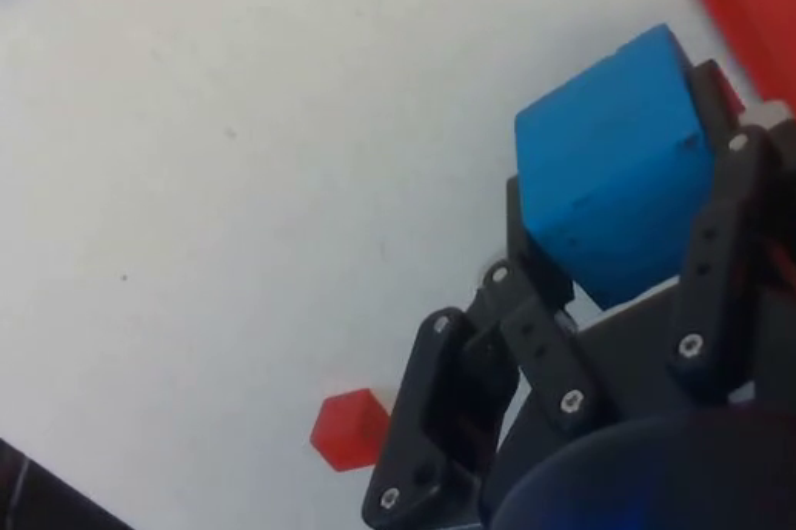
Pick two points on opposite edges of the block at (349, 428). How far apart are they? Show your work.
True span ≈ 4.0 cm
Opposite edges: (341, 394), (359, 467)
Apparent span = sqrt((359 - 341)^2 + (467 - 394)^2) = 75 px
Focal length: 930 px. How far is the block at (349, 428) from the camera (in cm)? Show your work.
Depth = focal length * true span / apparent span = 930 * 4.0 / 75 = 49.6 cm
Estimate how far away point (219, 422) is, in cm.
53.8
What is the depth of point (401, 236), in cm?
43.3
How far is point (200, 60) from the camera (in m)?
0.388
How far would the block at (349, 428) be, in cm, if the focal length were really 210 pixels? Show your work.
Depth = focal length * true span / apparent span = 210 * 4.0 / 75 = 11.2 cm
